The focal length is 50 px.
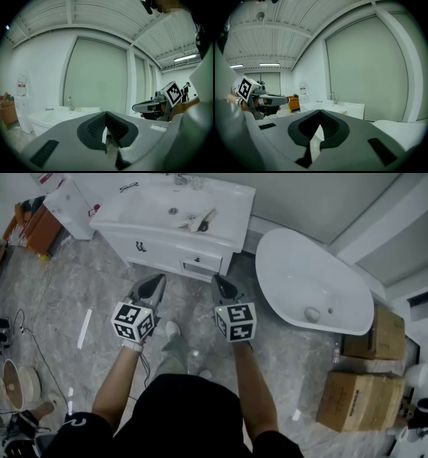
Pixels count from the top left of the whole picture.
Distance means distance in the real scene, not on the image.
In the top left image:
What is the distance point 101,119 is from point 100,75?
1.117 metres

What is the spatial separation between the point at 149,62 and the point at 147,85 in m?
1.231

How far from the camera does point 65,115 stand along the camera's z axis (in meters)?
0.605

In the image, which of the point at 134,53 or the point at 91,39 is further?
the point at 134,53

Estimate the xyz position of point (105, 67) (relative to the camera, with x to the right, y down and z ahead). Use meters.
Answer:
(-0.024, -0.459, 1.220)

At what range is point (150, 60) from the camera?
185.3 centimetres

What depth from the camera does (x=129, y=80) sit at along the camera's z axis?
1377 millimetres

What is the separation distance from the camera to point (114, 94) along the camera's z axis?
1.250 metres

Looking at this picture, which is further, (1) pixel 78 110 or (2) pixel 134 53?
(2) pixel 134 53

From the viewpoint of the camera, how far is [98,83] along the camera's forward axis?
3.696 ft

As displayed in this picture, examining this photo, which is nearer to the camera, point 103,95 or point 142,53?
point 103,95

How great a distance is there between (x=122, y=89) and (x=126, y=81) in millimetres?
315

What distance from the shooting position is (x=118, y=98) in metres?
1.281

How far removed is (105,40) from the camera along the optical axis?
122.2 centimetres

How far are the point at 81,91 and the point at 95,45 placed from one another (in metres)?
1.275

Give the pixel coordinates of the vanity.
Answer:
(50, 116)

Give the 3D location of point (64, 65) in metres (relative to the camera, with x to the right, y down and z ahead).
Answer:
(-0.835, -0.387, 0.784)

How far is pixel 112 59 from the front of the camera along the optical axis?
51.61 inches
